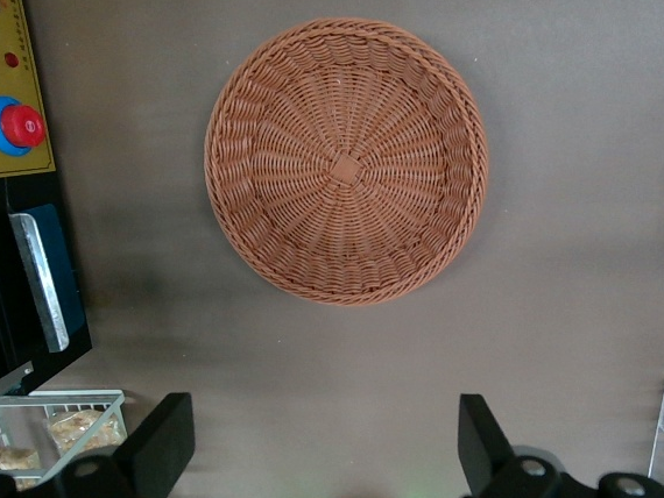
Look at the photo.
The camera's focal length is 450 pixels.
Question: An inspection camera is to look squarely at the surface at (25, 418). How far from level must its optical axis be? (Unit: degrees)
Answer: 89

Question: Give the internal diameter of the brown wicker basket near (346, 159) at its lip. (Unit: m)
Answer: 0.273

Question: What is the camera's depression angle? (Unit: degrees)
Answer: 71

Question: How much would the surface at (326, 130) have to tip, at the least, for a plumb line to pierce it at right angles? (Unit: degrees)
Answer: 3

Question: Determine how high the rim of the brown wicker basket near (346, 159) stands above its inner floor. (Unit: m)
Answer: 0.044

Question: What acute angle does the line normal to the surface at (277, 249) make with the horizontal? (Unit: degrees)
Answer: 35

